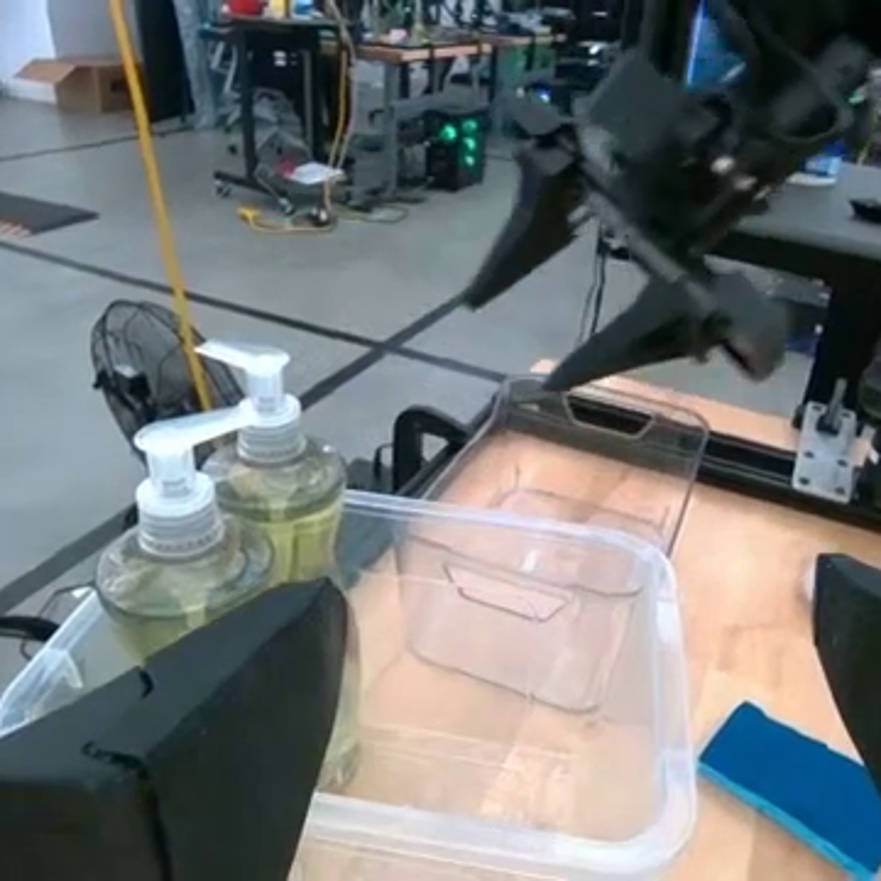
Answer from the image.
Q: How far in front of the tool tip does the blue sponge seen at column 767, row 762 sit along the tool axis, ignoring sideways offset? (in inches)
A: Around 10.7 inches
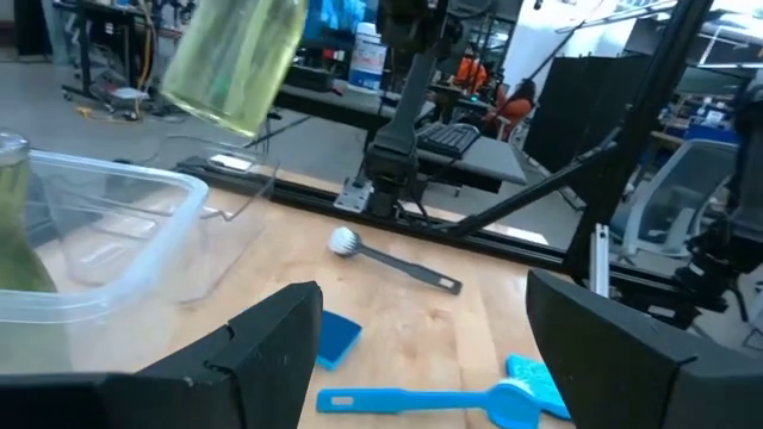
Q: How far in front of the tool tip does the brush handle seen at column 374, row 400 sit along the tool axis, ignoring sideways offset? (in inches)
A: Around 6.2 inches
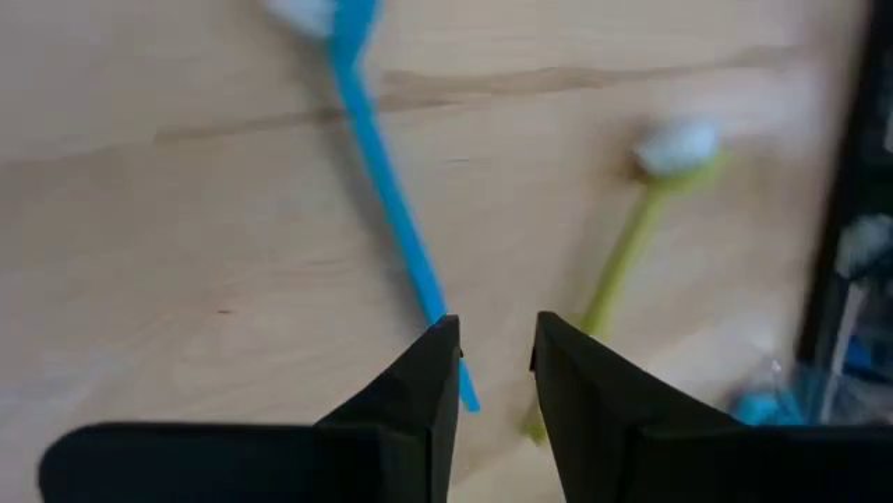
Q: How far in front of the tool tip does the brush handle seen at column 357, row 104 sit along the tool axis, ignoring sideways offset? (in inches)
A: Around 3.2 inches
